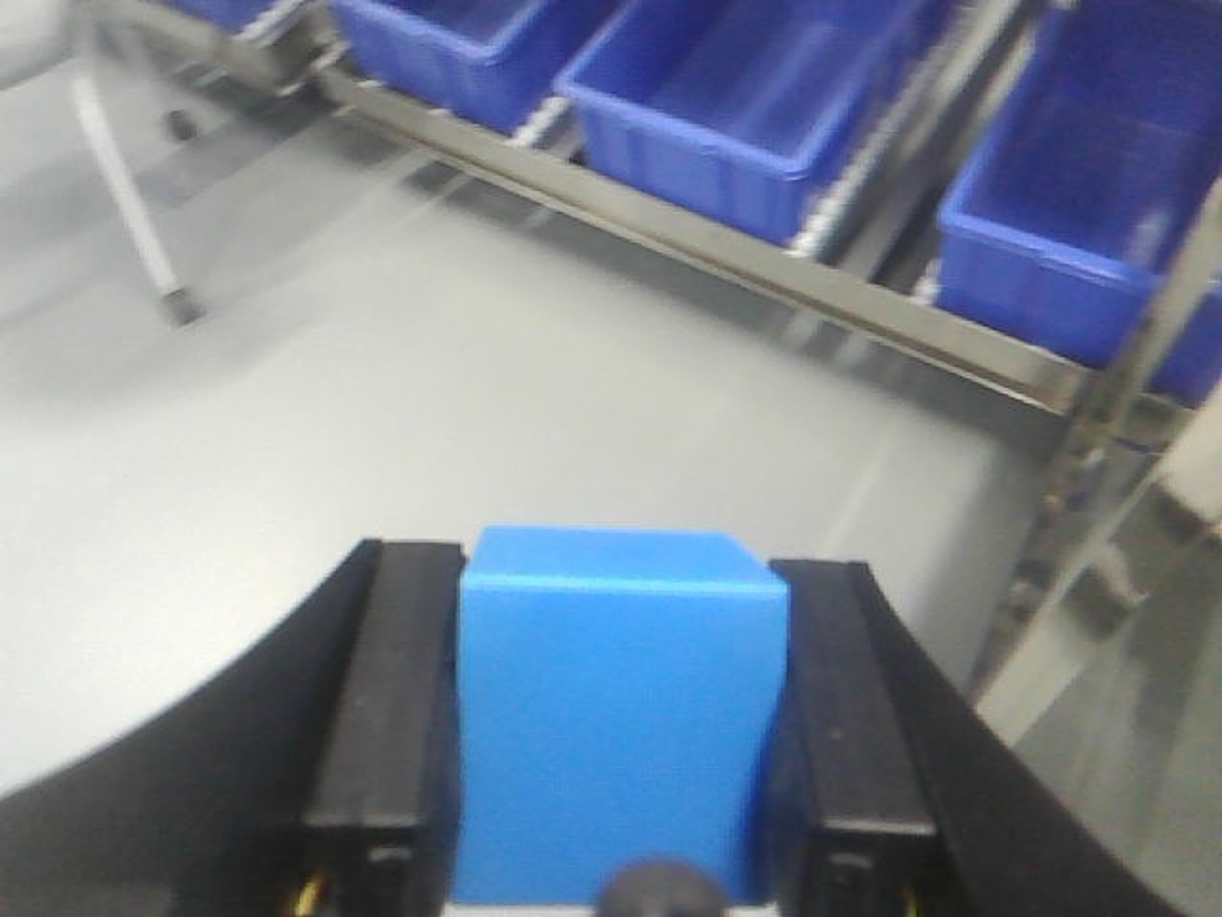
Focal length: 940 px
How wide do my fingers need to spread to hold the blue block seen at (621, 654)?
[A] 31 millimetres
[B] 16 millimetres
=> [A] 31 millimetres
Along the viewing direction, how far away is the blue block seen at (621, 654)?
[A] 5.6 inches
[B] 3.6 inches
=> [B] 3.6 inches
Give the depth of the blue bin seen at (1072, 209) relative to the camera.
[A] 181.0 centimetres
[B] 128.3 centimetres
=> [B] 128.3 centimetres
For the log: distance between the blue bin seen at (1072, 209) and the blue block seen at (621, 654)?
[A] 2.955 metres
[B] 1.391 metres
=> [B] 1.391 metres
